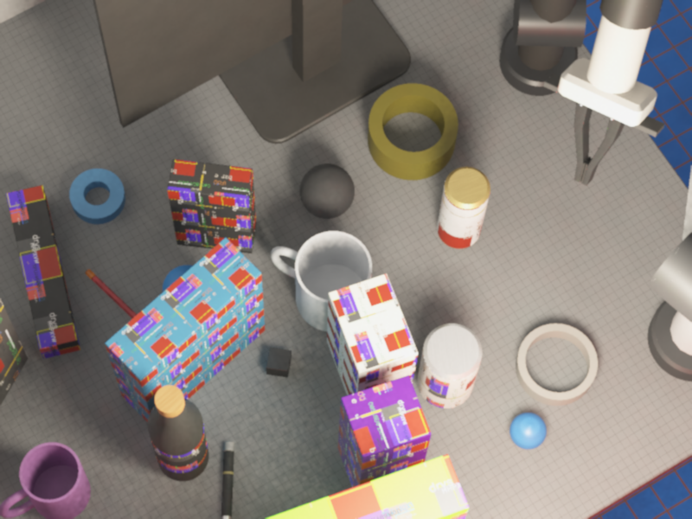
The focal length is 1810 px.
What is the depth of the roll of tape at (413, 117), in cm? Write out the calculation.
Real size ≈ 11.7 cm
Opposite edges: (406, 179), (418, 84)
Size in the image = √((418 - 406)² + (179 - 84)²) = 96 px
Depth = focal length · real size / size in the image = 1810 · 11.7 / 96 = 220.6 cm
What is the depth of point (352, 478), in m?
2.06
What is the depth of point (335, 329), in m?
2.04
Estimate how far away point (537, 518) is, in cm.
208.3
